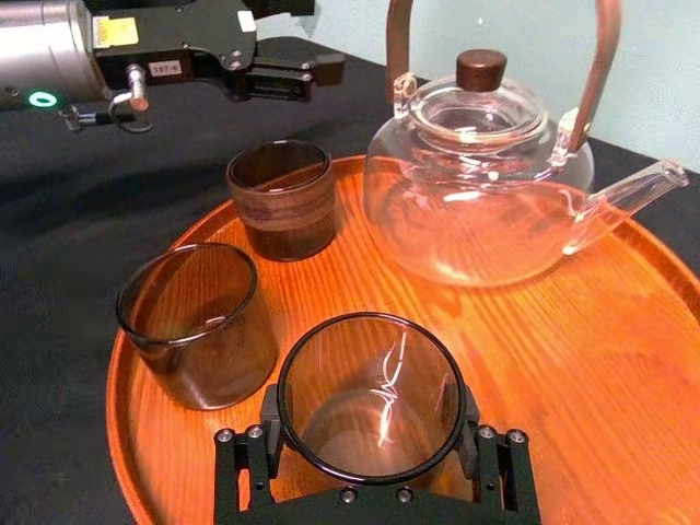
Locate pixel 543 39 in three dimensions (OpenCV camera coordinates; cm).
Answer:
(18.6, -22.4, 41.7)

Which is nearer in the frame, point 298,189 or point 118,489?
point 118,489

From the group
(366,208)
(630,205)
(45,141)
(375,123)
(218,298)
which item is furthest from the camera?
(45,141)

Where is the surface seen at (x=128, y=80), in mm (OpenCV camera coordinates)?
(-142, -119, 270)

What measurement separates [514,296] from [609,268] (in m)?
0.068

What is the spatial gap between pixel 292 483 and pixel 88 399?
13.2 cm

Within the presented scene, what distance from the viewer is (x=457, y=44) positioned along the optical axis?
500 mm

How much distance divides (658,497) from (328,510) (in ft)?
0.475

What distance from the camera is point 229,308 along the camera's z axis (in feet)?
0.864

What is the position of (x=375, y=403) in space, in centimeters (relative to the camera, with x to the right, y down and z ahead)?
(1.1, 6.2, 19.9)

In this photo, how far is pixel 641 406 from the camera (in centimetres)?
20.4

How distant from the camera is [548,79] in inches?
16.90

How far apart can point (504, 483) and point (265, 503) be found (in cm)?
8.0

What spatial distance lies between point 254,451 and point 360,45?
0.632 metres

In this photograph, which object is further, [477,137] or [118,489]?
[477,137]

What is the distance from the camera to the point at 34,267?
1.069ft

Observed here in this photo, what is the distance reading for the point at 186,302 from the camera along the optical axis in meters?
0.249

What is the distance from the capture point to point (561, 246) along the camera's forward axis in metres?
0.246

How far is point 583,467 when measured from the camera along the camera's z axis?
186mm

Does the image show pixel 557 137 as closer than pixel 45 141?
Yes

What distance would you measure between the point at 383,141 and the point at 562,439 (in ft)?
0.626

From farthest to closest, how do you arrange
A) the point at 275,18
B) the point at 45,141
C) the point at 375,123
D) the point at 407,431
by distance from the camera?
the point at 275,18 → the point at 45,141 → the point at 375,123 → the point at 407,431

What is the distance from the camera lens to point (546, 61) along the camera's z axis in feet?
1.387
